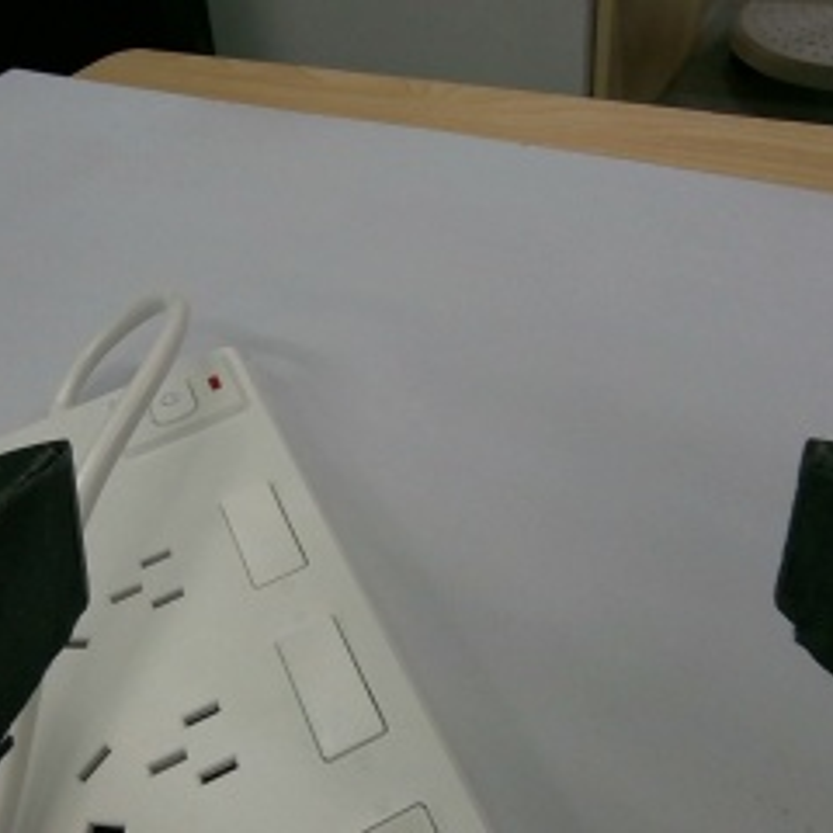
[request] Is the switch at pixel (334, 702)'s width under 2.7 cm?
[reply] yes
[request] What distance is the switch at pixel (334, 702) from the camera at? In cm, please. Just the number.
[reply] 15.2
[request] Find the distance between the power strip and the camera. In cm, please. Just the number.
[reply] 15.3
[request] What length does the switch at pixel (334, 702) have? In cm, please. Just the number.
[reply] 2.7
